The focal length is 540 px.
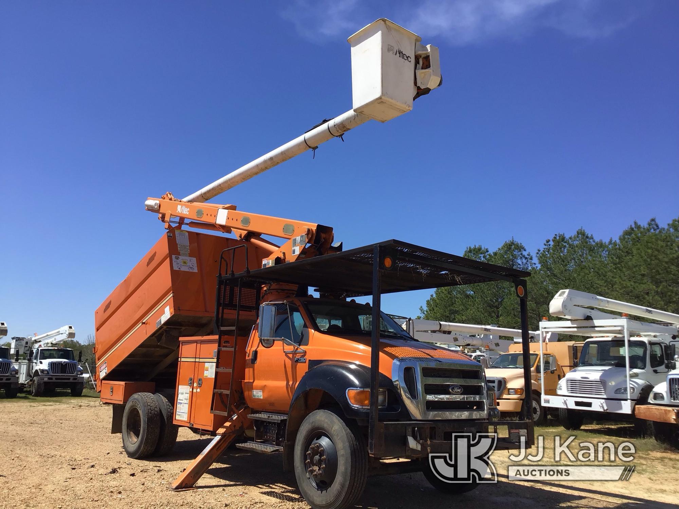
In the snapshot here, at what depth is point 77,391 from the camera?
85.7ft

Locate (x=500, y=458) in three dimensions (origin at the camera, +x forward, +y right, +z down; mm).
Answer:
(9539, 2837, 3604)

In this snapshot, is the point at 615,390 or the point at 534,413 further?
the point at 534,413

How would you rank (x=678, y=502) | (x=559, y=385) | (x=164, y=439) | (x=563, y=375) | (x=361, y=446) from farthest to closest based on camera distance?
(x=563, y=375) > (x=559, y=385) > (x=164, y=439) > (x=678, y=502) > (x=361, y=446)

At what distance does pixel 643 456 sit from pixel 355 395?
7.54 m

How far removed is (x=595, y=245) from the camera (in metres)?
41.7

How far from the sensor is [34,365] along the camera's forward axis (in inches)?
1037

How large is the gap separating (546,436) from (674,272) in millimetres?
16182

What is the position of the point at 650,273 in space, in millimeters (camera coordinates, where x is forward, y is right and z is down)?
(25578, 14709, 892)

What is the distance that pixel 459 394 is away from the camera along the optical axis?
18.8 ft

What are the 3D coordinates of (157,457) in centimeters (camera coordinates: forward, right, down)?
(890, -299, 334)

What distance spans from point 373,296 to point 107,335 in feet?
23.0

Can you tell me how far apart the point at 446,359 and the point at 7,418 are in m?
14.9

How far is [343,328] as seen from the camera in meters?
6.77

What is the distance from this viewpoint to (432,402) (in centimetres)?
548

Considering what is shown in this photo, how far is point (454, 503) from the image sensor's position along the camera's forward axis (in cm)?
643

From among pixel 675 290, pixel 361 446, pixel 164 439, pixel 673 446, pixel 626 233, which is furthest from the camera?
pixel 626 233

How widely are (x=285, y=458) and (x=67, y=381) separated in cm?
2349

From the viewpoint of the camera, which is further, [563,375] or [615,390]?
[563,375]

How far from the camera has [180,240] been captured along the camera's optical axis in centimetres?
880

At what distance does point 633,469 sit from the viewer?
8.60m

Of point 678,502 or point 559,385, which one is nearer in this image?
point 678,502

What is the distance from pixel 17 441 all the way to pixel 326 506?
27.6 feet
